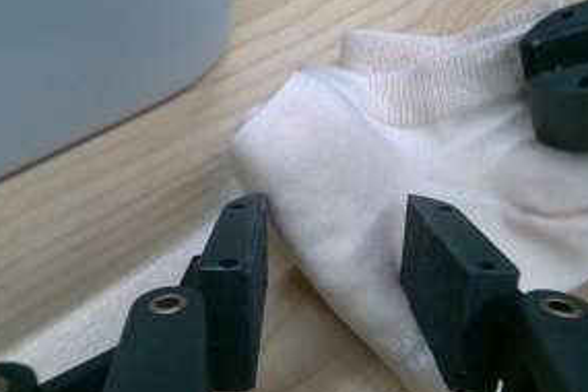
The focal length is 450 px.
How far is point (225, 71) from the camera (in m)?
0.15
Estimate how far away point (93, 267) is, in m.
0.12
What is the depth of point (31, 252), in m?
0.12
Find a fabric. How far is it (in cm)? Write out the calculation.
Location: (397, 124)
Endpoints: (342, 39), (569, 288)
Size in pixels = √((569 − 342)² + (288 − 39)²) = 337 px
Real size ≈ 8.8 cm
Distance from the camera = focal length × real size ÷ size in pixels = 450 × 8.8 ÷ 337 = 11.8 cm
